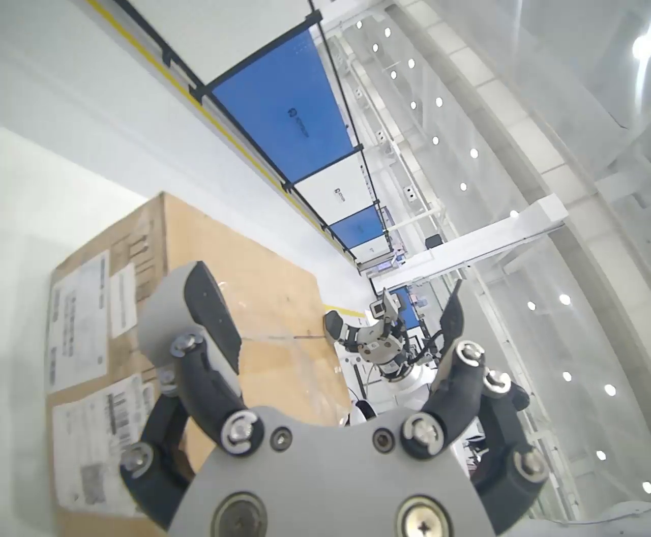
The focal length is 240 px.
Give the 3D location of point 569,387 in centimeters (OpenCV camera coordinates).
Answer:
(508.2, 257.6, 481.1)

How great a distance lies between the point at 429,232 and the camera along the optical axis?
5917mm

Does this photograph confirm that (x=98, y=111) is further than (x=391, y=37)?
No

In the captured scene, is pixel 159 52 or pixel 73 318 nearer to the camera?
pixel 73 318

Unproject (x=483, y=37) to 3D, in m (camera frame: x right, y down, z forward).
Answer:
(2.709, -4.162, 3.997)

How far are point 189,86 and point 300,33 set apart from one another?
96.9 centimetres

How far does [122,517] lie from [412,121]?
7176 mm

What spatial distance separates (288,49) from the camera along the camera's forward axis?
5.934 feet

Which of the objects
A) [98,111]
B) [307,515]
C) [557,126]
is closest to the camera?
[307,515]

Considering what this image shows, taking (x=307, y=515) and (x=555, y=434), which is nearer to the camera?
(x=307, y=515)

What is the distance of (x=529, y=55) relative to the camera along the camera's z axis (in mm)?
3429

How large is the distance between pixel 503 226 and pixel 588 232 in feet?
4.25

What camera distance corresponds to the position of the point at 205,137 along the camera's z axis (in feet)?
6.21

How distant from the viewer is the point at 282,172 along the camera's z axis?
9.712ft

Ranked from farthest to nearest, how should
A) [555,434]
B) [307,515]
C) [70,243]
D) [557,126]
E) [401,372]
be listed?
[555,434], [557,126], [401,372], [70,243], [307,515]

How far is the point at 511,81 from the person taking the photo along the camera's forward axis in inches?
156.31

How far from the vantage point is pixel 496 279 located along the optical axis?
18.379 feet

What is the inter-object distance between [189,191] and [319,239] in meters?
2.52

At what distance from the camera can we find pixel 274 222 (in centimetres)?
251.5

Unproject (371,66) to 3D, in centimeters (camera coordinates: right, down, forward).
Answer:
(96.2, -504.2, 586.7)

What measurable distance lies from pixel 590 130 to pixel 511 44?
6.307ft

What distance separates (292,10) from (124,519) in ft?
8.05

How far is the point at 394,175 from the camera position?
593.9 centimetres
